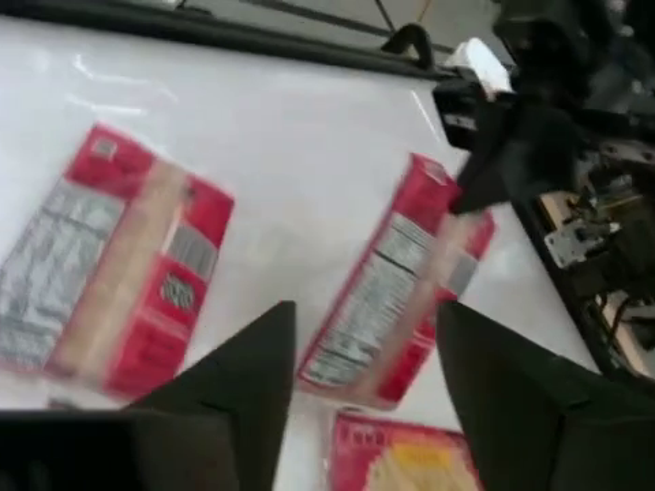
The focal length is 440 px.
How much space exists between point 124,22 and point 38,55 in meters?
0.071

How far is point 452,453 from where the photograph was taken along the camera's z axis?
0.350 m

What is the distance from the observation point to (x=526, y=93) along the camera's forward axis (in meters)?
0.277

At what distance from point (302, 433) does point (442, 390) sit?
156mm

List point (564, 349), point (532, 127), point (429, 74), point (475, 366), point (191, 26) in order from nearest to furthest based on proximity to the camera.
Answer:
point (475, 366), point (532, 127), point (191, 26), point (564, 349), point (429, 74)

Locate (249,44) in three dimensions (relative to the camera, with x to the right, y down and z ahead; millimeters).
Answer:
(-73, -188, 412)

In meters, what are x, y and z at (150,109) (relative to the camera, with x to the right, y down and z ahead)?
(-0.130, -0.100, 0.326)

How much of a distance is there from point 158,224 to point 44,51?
0.144 metres

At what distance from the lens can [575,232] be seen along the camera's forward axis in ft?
2.233

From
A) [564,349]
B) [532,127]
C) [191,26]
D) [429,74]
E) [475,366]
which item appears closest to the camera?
[475,366]

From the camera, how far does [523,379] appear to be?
2.71 inches

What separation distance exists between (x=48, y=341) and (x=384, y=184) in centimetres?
33.9

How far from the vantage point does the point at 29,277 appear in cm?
22.3

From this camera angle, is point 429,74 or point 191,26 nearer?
point 191,26

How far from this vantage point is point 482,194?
0.266 metres

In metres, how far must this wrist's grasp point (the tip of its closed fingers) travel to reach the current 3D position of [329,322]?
0.146

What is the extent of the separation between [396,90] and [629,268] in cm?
38.0

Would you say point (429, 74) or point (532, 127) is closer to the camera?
point (532, 127)

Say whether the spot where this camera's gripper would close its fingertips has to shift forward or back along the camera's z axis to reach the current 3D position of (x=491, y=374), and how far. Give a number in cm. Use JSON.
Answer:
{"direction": "back", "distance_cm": 3.0}

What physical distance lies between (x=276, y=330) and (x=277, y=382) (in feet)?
0.035

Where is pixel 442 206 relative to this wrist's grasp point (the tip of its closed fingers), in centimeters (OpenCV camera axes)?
(5.8, -4.3, 15.4)

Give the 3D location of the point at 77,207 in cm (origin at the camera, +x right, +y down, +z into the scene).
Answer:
(-14.3, -2.1, 25.1)

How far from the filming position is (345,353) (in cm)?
26.0

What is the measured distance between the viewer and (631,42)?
268mm

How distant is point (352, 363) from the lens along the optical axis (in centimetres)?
26.4

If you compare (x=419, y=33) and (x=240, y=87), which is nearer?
(x=240, y=87)

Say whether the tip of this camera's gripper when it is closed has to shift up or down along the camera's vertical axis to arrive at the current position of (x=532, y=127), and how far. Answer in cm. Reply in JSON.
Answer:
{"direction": "up", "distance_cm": 8.9}
